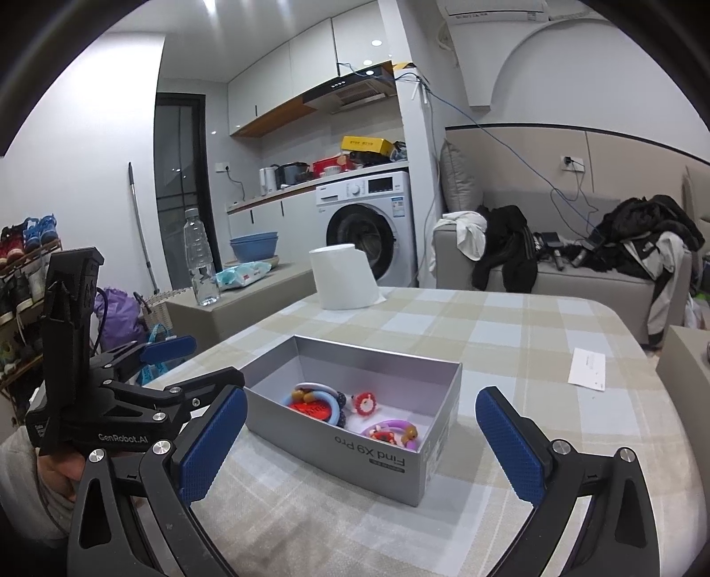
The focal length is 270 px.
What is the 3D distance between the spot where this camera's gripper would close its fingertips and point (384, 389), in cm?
13.0

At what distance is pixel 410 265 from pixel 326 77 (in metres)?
1.529

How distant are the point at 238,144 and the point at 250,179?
0.409m

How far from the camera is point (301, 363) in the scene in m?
0.303

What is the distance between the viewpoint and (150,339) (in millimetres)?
397

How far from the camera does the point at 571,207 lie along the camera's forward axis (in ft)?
3.856

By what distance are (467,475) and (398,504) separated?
0.057m

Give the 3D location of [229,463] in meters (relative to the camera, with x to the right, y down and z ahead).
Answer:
(-0.119, 0.138, 0.194)

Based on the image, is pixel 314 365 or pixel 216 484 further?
pixel 314 365

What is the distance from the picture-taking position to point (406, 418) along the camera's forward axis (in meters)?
0.237

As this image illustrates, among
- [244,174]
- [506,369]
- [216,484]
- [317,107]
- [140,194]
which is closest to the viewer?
[216,484]

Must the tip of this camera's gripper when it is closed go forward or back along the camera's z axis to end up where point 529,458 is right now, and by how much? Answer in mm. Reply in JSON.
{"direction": "back", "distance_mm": 67}

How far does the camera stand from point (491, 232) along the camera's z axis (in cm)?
113.5

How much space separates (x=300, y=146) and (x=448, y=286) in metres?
1.960

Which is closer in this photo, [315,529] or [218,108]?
[315,529]

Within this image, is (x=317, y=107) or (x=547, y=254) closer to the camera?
(x=547, y=254)

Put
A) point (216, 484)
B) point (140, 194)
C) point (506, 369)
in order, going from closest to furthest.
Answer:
point (216, 484) < point (506, 369) < point (140, 194)

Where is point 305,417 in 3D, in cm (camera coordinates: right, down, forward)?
(-3.7, 7.1, 16.6)

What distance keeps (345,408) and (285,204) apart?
1886mm

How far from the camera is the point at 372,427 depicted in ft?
0.738

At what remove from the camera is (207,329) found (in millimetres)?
521

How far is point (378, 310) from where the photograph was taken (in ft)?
1.677

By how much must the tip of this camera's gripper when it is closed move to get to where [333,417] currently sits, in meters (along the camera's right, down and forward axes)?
(-0.026, 0.055, 0.085)

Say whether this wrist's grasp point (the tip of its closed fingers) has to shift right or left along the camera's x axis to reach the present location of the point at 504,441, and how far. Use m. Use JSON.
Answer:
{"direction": "right", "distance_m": 0.049}

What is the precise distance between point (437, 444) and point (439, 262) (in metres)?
1.102

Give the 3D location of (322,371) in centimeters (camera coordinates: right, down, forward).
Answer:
(-4.4, 6.8, 28.8)

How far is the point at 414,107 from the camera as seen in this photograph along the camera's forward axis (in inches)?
44.80
